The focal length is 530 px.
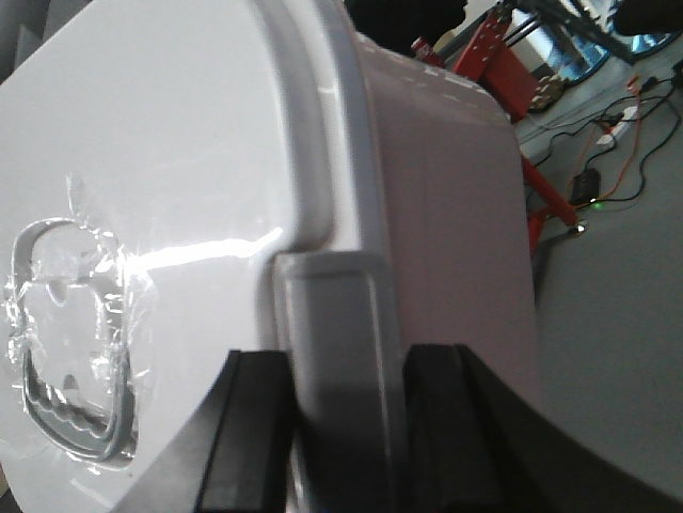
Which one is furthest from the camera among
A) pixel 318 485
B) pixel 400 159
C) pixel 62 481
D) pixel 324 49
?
pixel 62 481

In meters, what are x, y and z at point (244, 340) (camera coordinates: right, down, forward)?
(-0.023, 0.024, 0.127)

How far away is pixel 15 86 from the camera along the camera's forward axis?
0.210m

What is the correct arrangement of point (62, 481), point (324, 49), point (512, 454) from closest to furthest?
point (512, 454)
point (324, 49)
point (62, 481)

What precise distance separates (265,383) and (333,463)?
0.069 ft

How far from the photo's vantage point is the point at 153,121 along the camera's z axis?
0.487 feet

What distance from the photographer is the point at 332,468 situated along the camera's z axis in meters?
0.099

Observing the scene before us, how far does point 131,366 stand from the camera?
180 millimetres

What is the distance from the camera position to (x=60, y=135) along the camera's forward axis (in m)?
0.191

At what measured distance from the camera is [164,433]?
0.177m

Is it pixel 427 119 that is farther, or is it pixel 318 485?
pixel 427 119

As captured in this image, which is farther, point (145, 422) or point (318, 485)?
point (145, 422)

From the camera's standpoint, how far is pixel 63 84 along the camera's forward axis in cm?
18.5

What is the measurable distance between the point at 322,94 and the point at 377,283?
0.048 meters

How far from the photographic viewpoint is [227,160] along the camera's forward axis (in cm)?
12.9

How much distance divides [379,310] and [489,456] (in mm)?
32

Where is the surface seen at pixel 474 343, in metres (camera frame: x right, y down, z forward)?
(0.050, 0.039, 0.200)

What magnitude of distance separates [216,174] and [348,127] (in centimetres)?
3.6

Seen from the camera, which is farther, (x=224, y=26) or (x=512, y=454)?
(x=224, y=26)

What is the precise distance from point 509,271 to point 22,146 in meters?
0.208

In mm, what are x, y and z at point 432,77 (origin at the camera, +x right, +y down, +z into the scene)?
(37, -66, 216)

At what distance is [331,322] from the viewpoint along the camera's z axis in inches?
3.90

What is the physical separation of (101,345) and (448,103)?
6.30 inches
